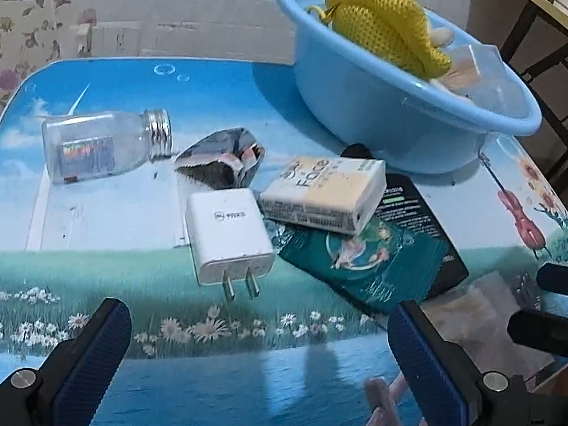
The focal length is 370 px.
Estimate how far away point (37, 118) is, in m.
0.244
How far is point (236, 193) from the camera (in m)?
0.200
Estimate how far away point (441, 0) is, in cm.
75.2
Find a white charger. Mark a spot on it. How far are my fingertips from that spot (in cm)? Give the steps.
Where the fingertips would meet: pixel (257, 298), depth ≈ 13.1 cm
White charger: pixel (230, 241), depth ≈ 17.9 cm
Ahead = object depth - fingertip depth = 17.9 - 13.1 = 4.8 cm
Right of the fingertips ≈ -1.3 cm
Down from the fingertips ≈ -1.6 cm
Distance = √(ahead² + right² + down²) = √(4.8² + (-1.3)² + (-1.6)²) = 5.2 cm
